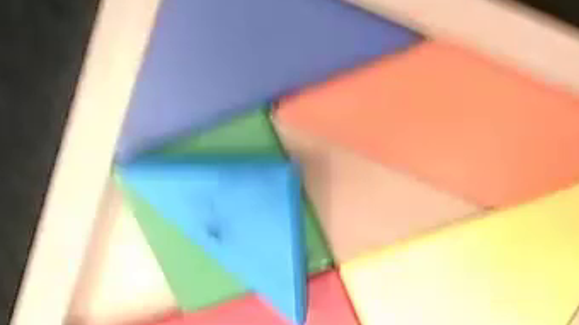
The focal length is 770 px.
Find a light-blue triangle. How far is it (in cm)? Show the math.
Pixel: (235, 205)
Opposite edges: (207, 250), (285, 160)
Size in pixels = √((285 - 207)² + (250 - 160)²) = 119 px
Real size ≈ 2.5 cm
Depth = focal length · real size / size in pixels = 770 · 2.5 / 119 = 16.2 cm
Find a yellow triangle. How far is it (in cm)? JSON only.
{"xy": [467, 305], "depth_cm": 16.5}
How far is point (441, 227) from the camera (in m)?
0.161
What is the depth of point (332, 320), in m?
0.168
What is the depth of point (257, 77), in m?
0.158
